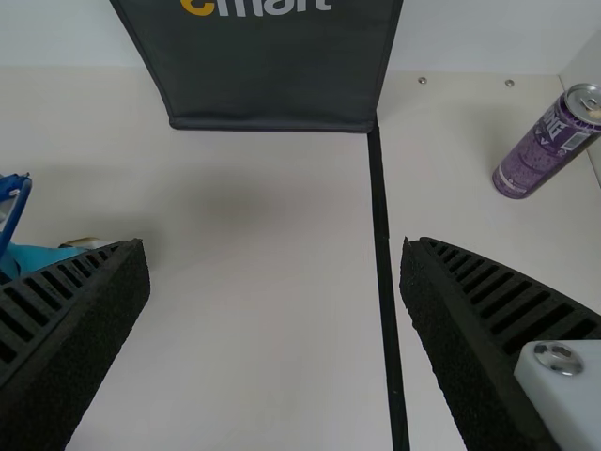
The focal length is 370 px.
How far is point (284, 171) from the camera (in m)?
0.513
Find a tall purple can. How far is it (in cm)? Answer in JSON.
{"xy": [568, 127], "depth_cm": 37.5}
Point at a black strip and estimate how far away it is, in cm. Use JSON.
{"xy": [377, 169], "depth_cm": 51.5}
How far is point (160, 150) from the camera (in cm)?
52.5
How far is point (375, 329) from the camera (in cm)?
42.4
